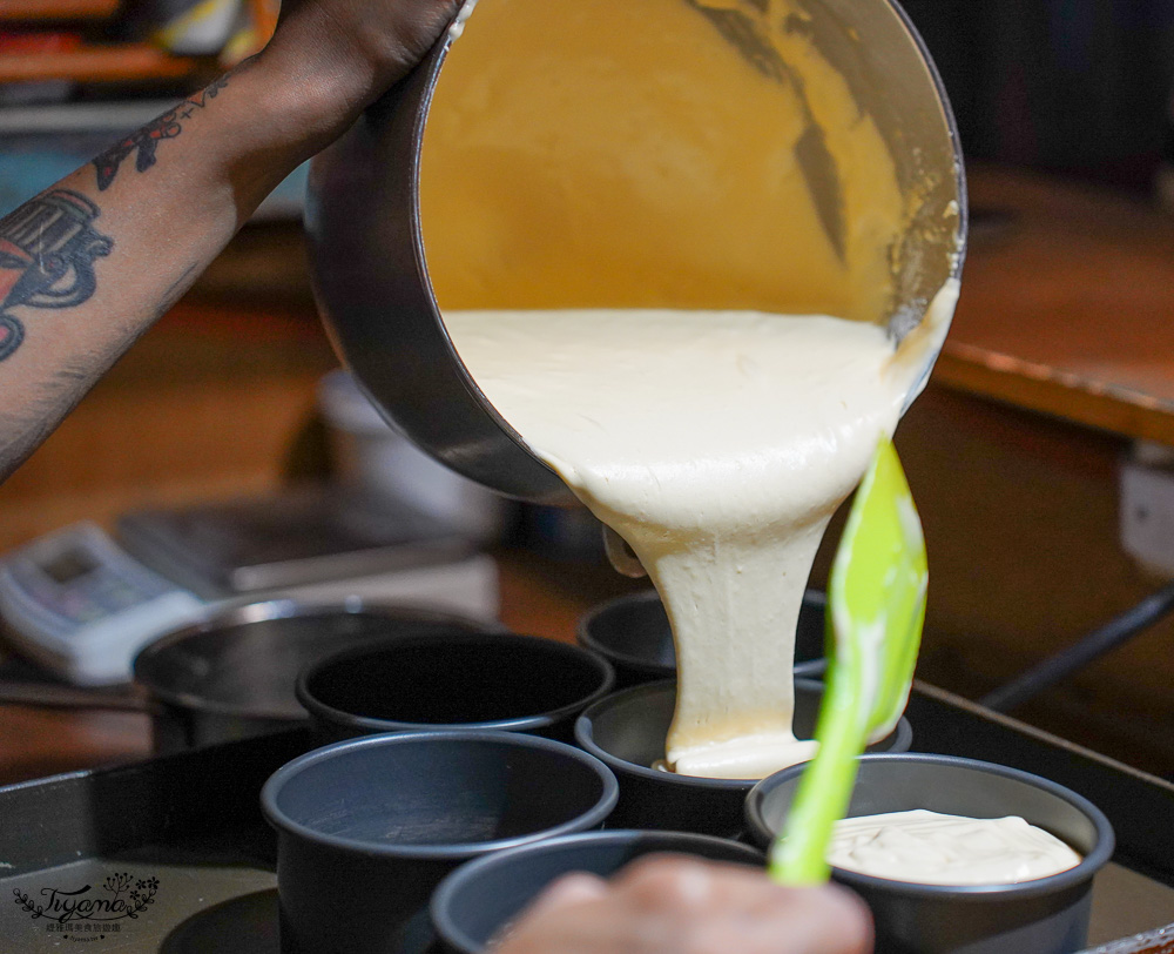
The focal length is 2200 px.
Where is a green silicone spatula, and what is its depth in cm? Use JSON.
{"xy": [858, 659], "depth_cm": 83.9}
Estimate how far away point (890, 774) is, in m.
0.980
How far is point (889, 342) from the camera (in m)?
1.087
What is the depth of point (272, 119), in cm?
96.9
